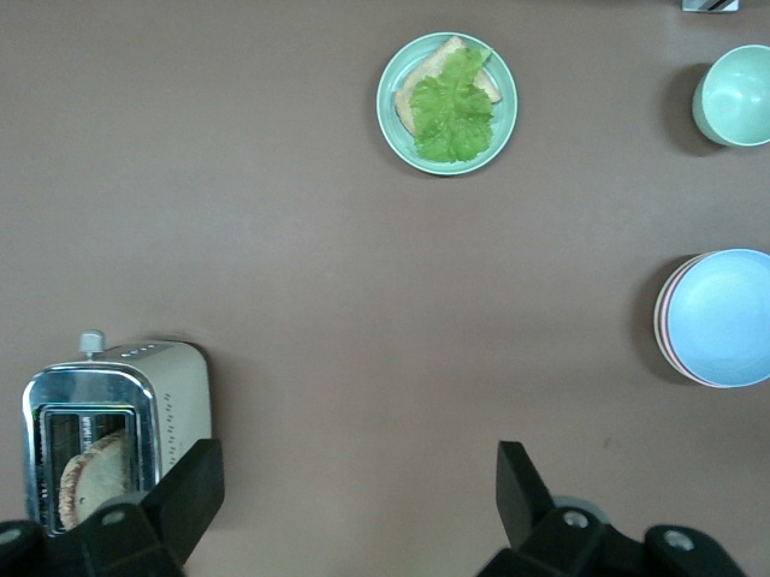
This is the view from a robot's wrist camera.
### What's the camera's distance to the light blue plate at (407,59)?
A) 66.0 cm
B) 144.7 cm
A

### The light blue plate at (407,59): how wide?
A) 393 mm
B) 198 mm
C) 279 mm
B

